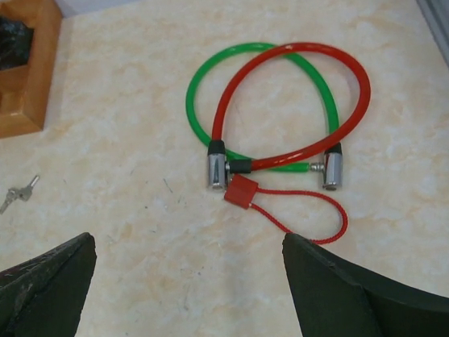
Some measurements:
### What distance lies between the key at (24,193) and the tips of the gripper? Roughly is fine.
38 cm

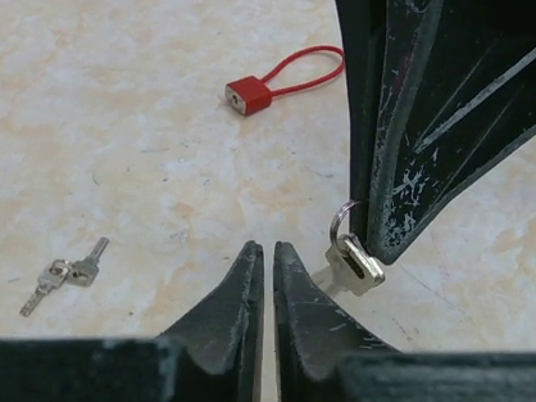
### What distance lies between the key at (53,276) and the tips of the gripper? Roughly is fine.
25 cm

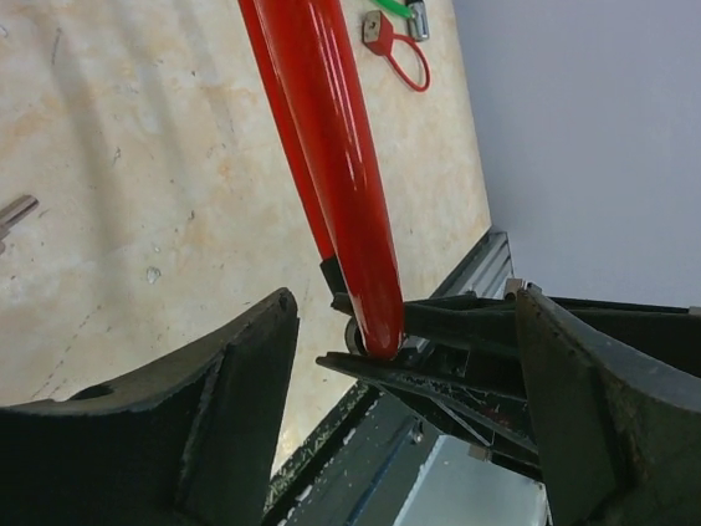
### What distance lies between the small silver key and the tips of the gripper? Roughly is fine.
18 cm

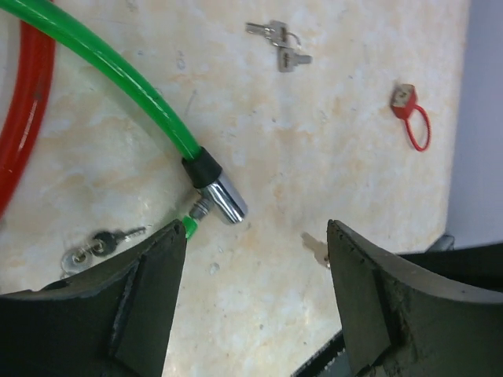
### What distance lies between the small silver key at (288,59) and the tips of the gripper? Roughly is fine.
16 cm

